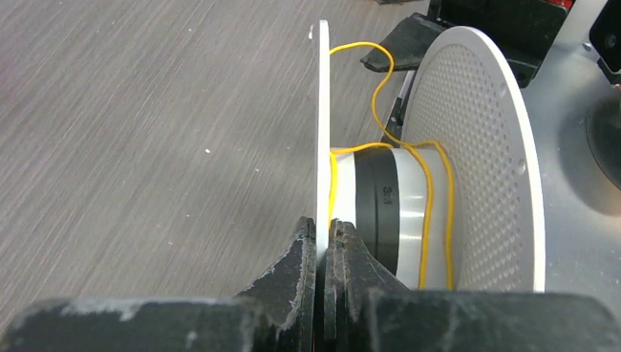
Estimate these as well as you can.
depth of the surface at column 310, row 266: 9.6 cm.
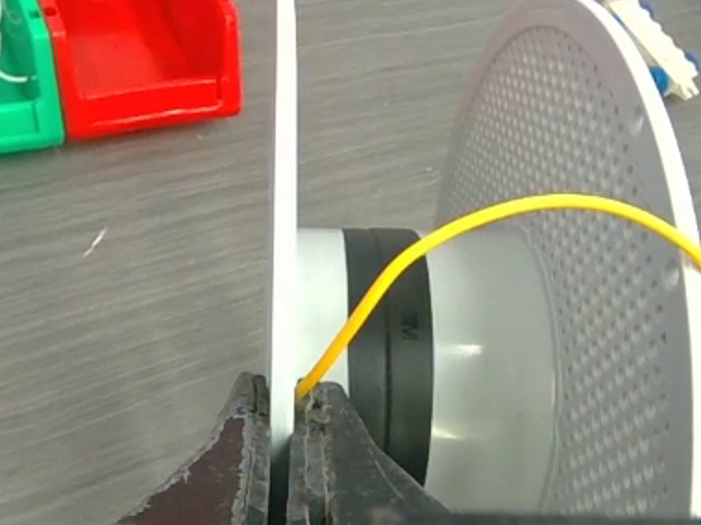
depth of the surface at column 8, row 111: 47.4 cm.
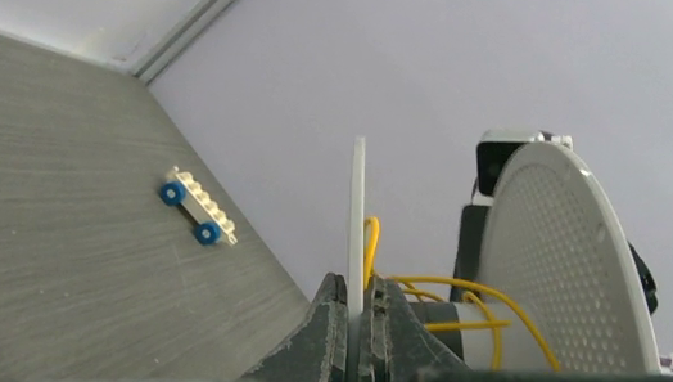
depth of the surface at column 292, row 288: 82.2 cm.
